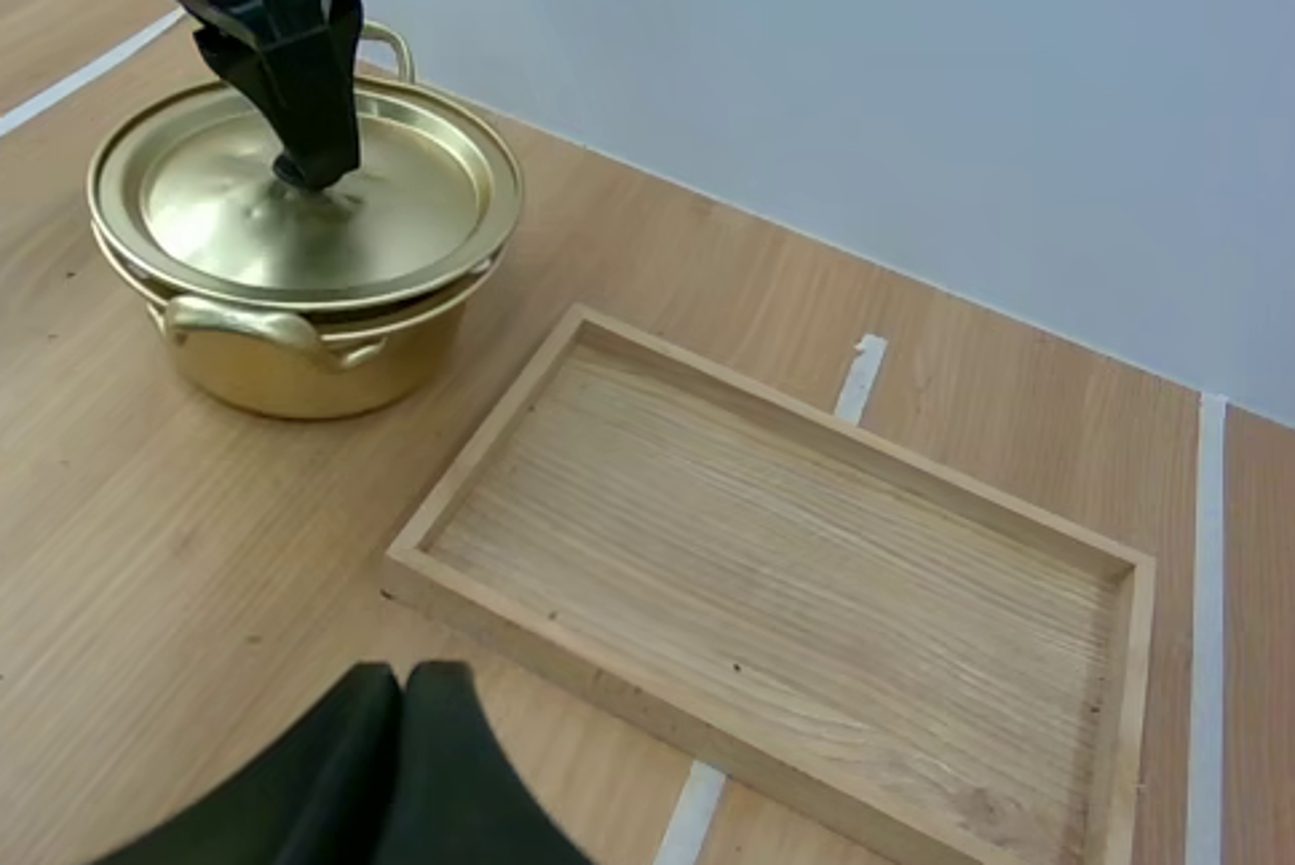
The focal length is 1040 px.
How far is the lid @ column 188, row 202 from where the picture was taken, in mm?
405 millimetres
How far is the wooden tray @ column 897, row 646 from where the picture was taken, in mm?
386 millimetres
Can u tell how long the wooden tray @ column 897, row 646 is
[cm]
26.1 centimetres
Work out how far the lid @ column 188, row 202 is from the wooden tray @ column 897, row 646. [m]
0.320 metres
